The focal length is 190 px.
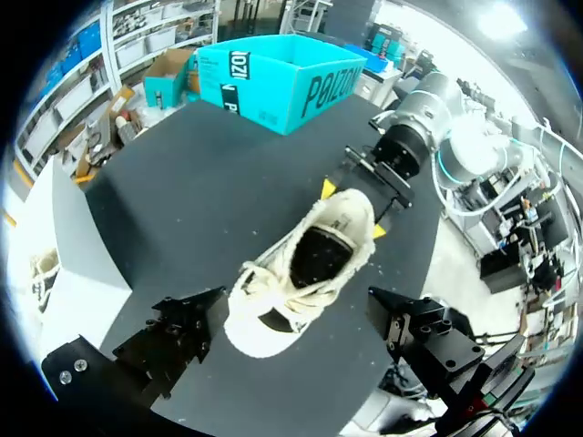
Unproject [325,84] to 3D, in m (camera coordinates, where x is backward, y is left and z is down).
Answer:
(-0.337, -0.062, -0.305)

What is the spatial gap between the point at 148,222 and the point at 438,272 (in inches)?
70.08

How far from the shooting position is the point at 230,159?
31.3 centimetres

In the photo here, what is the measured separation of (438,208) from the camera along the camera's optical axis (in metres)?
0.413

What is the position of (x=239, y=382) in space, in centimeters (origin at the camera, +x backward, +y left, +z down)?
(-17.7, 7.5, 20.5)

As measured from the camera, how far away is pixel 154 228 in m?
0.232

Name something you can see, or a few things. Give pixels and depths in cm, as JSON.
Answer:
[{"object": "shoebox", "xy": [274, 83], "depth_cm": 26.8}, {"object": "shoe", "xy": [304, 268], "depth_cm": 19.5}]

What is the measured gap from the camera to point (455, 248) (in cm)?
142.3

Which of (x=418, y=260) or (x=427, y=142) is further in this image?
(x=418, y=260)

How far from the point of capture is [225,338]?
0.201 meters

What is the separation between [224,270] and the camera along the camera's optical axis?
9.31 inches

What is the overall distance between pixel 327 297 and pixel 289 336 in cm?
6.5

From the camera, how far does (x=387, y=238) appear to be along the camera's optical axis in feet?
1.056

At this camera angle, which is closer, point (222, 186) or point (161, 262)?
point (161, 262)

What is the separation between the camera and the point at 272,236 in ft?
0.900

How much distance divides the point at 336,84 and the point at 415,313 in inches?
19.73

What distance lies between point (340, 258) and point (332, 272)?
0.017 meters
